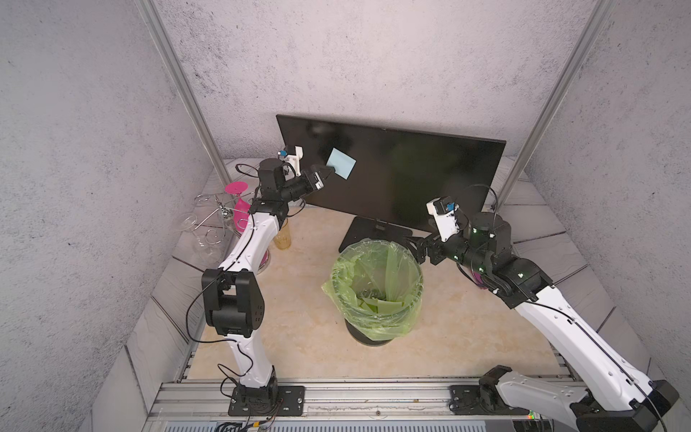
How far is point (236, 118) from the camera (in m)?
0.953
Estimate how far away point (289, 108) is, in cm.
93.2
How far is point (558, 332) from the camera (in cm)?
42.8
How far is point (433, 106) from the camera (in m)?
0.925
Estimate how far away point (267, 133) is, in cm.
99.8
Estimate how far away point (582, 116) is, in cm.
80.7
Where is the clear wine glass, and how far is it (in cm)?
(186, 223), 80.8 cm
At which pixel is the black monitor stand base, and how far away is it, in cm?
(361, 228), 114.0 cm
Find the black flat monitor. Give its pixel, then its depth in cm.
(385, 178), 108.5 cm
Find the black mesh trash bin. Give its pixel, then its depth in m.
(353, 335), 0.858 m
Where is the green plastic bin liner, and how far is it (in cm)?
(376, 286), 87.6 cm
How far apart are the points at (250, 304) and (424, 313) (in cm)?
62.0
